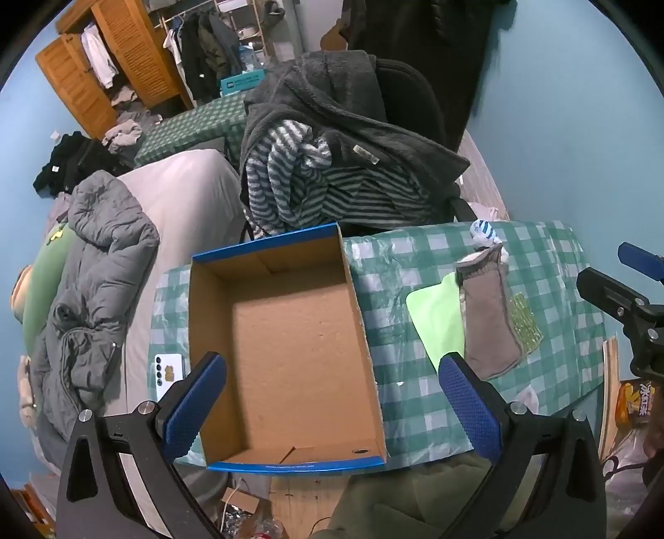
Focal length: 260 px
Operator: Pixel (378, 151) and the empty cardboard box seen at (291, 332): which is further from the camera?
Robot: Pixel (378, 151)
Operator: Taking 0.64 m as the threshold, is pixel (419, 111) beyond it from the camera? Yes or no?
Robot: No
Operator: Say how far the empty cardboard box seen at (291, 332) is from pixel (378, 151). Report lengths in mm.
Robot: Around 395 mm
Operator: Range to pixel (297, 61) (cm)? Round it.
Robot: Around 38 cm
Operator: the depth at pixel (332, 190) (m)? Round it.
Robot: Around 0.59 m
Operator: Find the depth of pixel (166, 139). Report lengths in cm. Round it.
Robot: Around 125 cm
